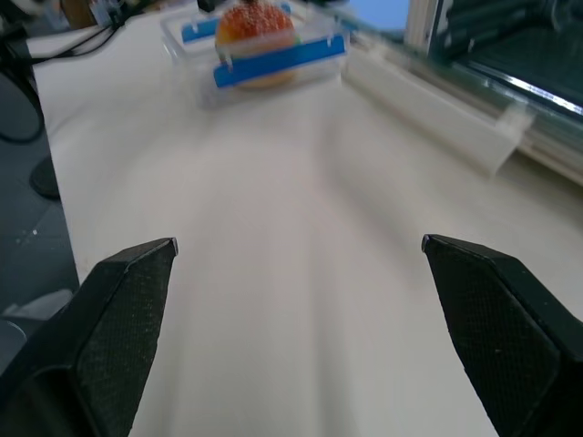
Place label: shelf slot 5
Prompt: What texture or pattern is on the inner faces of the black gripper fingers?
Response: Fine ridges or a small grid

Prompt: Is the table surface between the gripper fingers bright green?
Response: No, the table surface there is white or pale grey.

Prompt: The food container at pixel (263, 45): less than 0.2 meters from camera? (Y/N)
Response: N.

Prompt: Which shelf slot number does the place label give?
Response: The place label gives shelf slot 5.

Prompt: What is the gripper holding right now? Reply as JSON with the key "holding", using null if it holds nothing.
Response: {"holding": null}

